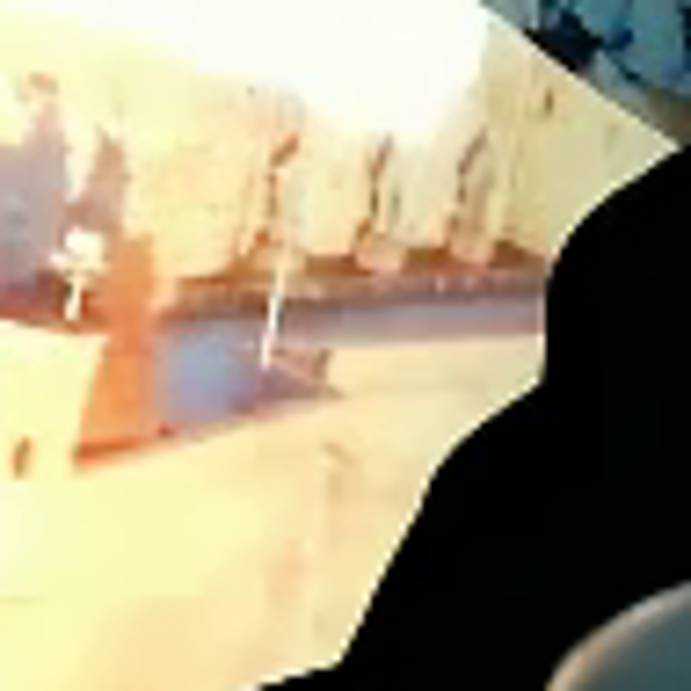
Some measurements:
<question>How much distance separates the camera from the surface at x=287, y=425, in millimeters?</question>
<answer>About 350 millimeters.</answer>
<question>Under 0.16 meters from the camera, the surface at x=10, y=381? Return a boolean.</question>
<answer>False</answer>
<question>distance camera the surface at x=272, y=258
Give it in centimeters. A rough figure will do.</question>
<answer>About 35 centimeters.</answer>
